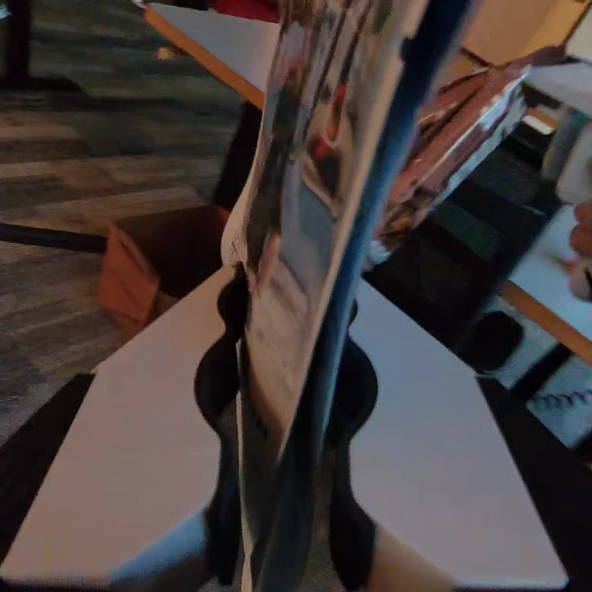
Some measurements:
point 145,205 z-depth - 208 cm
farther from viewpoint point 252,22 vs point 362,152 - Point 252,22
proximity winner point 145,199 vs point 156,582 - Point 156,582
point 511,448 distance from viewpoint - 8 cm
